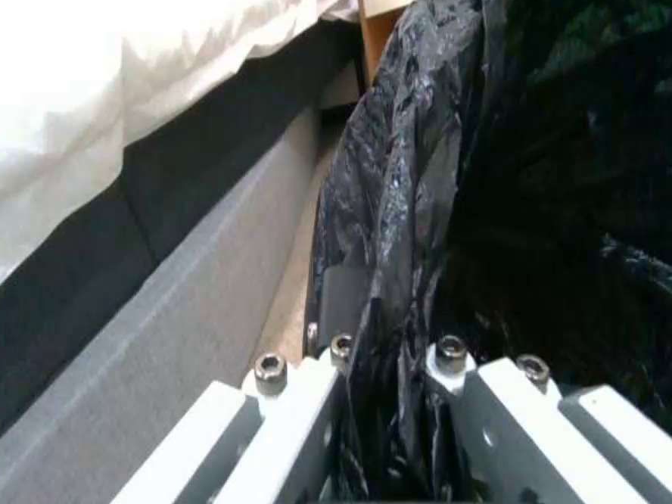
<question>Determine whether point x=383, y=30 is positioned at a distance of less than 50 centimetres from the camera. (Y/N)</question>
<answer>N</answer>
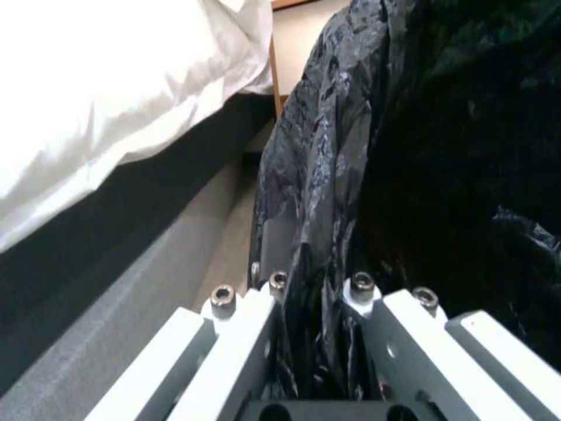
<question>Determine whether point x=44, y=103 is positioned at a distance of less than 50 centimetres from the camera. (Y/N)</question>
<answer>Y</answer>
